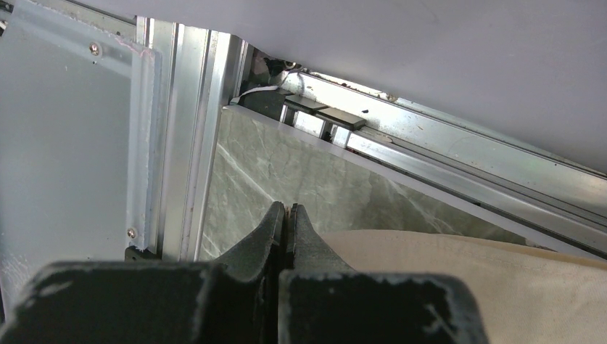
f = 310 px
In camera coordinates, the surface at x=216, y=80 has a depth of 8.6 inches.
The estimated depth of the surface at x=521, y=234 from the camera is 6.1 inches.
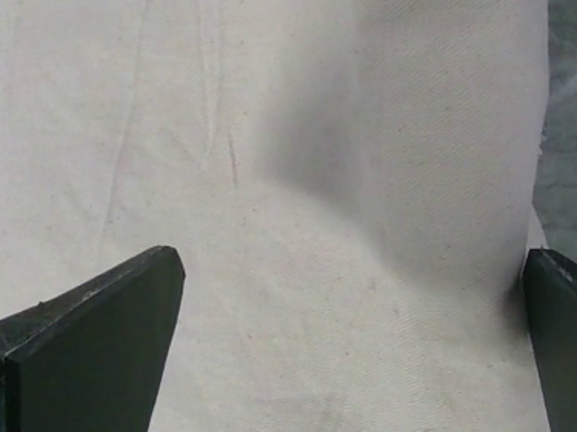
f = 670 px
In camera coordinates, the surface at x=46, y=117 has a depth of 8.2 inches.
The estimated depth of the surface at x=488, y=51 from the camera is 5.4 inches.
